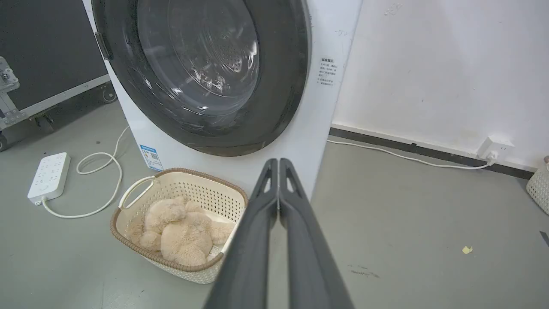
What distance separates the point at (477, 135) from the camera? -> Roughly 849 mm from the viewpoint.
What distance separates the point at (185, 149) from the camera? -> Roughly 649 mm from the viewpoint.
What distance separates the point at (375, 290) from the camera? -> Roughly 538 mm from the viewpoint.
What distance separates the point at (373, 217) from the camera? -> Roughly 713 mm from the viewpoint.
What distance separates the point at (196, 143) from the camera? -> Roughly 550 mm from the viewpoint.
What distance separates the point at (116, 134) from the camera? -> Roughly 1026 mm from the viewpoint.
